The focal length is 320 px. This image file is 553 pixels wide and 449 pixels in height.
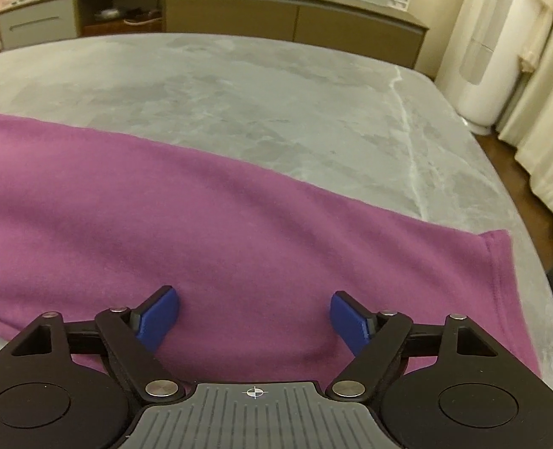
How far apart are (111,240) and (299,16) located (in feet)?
4.28

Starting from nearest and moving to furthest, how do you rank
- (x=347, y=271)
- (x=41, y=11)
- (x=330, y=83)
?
(x=347, y=271)
(x=330, y=83)
(x=41, y=11)

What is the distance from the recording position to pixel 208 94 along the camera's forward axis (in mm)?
301

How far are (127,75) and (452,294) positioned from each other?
1.275 feet

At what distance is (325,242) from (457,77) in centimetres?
160.5

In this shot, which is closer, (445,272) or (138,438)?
(138,438)

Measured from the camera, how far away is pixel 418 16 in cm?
132.7

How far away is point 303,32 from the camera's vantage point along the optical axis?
1.16m

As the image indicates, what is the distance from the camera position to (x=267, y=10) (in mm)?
1084

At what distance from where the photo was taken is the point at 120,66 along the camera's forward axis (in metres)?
0.33

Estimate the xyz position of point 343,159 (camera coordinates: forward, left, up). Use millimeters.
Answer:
(262, -58, 56)

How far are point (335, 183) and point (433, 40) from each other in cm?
178.5

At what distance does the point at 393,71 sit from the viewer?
16.93 inches

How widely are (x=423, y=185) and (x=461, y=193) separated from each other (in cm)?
4.5

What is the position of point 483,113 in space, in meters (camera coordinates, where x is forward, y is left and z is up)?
(1.308, -1.081, 0.579)

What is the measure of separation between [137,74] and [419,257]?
349 mm

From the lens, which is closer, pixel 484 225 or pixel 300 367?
pixel 300 367

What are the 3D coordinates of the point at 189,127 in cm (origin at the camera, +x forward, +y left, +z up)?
(26.1, 7.5, 8.6)

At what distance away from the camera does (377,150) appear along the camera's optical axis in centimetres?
28.0

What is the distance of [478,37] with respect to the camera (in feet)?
3.53

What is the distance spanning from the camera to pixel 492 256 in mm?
188

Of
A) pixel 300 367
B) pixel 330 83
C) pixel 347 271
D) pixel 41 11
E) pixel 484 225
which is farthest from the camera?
pixel 41 11
